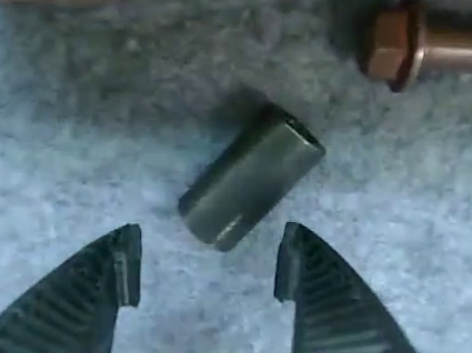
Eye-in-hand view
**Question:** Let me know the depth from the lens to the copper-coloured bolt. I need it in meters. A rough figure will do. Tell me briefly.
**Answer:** The camera is 0.12 metres from the copper-coloured bolt.

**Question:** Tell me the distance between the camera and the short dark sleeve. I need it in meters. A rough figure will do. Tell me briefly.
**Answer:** 0.14 metres.

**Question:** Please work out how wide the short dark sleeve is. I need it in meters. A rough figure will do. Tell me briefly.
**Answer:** Probably around 0.02 metres.

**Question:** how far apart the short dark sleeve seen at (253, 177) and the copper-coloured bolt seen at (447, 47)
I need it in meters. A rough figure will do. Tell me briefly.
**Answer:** Around 0.06 metres.

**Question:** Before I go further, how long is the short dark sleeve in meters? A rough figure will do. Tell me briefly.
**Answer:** I'd put the short dark sleeve at 0.05 metres.

